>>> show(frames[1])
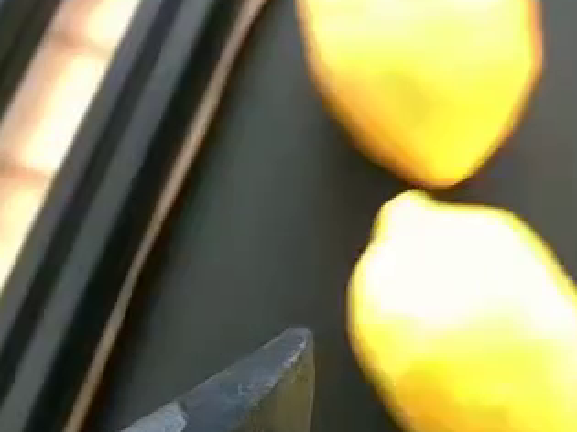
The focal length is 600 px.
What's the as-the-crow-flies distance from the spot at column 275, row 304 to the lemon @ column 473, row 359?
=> 7.0 centimetres
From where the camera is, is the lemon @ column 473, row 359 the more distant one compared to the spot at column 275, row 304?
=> no
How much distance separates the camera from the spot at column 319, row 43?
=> 14.7 centimetres
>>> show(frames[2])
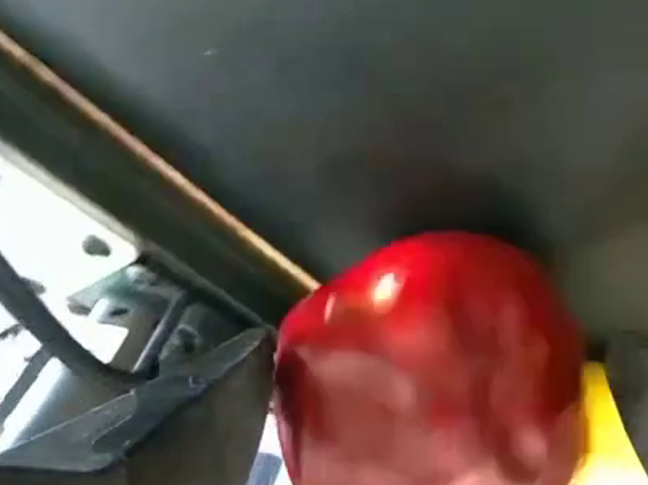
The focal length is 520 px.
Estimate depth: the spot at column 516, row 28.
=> 9.3 centimetres
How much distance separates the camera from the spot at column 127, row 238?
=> 15.5 centimetres
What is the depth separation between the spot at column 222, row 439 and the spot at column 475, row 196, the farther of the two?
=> 4.3 centimetres
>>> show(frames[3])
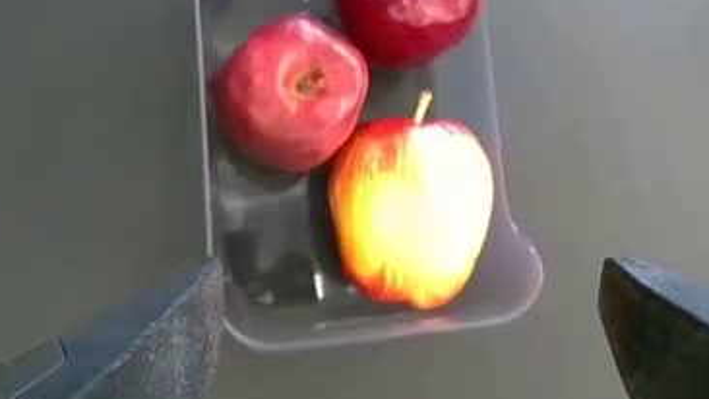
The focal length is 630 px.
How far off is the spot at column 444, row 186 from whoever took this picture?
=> 26.9 centimetres
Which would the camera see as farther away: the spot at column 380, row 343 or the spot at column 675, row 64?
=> the spot at column 675, row 64
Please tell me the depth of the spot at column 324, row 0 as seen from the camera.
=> 33.4 centimetres
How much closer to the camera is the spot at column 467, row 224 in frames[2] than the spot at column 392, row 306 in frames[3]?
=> 20.2 centimetres
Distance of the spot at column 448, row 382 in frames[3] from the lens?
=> 34.5 centimetres
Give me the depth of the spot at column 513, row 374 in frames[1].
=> 11.6 centimetres
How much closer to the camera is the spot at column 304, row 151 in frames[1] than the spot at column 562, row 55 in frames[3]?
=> 19.0 centimetres
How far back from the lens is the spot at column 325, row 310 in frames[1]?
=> 17.1 centimetres
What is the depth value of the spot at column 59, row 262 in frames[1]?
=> 17.1 centimetres
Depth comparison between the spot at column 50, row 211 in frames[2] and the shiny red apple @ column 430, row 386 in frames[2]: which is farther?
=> the spot at column 50, row 211 in frames[2]
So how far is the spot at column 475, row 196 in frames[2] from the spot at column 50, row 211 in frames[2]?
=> 11.5 centimetres
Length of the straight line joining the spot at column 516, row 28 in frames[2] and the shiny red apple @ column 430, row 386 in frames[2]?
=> 6.8 centimetres
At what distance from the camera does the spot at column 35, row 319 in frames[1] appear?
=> 16.9 centimetres
